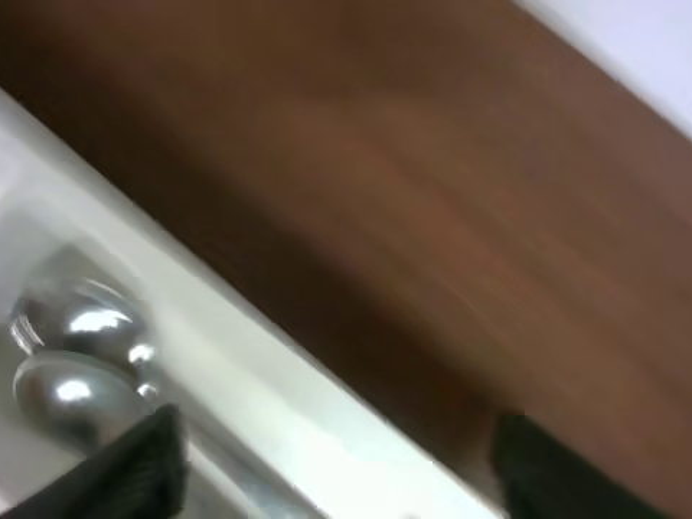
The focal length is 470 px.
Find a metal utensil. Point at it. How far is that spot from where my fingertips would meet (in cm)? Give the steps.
Where the fingertips would meet: at (335, 429), depth ≈ 9.5 cm
Metal utensil: at (78, 401), depth ≈ 22.3 cm
Forward = object depth - fingertip depth = 22.3 - 9.5 = 12.8 cm
Right of the fingertips ≈ -12.3 cm
Down from the fingertips ≈ 3.4 cm
Distance = sqrt(forward^2 + right^2 + down^2) = sqrt(12.8^2 + (-12.3)^2 + 3.4^2) = 18.1 cm
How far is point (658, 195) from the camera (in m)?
0.245
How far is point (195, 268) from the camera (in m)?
0.197
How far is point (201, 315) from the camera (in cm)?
23.8
